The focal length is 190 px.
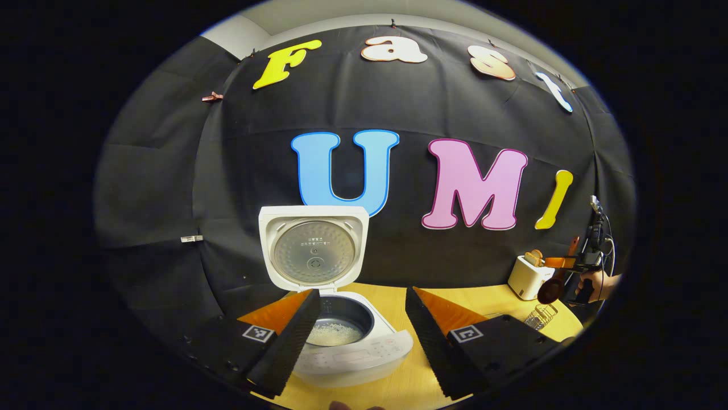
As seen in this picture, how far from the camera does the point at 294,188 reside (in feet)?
1.880

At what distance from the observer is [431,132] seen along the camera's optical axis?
467mm

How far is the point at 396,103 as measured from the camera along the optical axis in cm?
46.3

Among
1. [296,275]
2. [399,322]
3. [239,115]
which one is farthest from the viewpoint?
[239,115]

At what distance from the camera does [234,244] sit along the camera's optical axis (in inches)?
24.52

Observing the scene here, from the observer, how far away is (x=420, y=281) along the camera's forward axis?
651 millimetres

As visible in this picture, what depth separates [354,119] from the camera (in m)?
0.492

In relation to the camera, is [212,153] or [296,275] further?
[212,153]

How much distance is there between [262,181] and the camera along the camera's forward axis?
58.3 cm

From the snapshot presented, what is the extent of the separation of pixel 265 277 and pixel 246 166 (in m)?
0.559

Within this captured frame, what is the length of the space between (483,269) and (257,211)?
0.934 m

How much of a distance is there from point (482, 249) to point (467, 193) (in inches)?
10.27

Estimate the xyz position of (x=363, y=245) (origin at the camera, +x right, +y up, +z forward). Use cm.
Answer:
(0.0, -10.2, 43.6)

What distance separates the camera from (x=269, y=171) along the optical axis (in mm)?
569

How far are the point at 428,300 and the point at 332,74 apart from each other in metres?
0.722

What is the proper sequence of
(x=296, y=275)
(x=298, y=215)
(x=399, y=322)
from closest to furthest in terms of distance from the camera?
(x=298, y=215) < (x=296, y=275) < (x=399, y=322)

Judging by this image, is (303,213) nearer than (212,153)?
Yes

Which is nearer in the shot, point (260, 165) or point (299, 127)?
point (299, 127)

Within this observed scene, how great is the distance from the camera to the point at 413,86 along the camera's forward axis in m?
0.439

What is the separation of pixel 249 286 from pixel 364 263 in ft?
1.873

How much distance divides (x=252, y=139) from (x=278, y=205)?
311 mm

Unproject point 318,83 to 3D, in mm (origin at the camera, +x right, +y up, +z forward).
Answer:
(-156, 492, 478)

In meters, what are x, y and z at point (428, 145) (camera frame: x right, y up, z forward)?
(0.188, 0.209, 0.476)
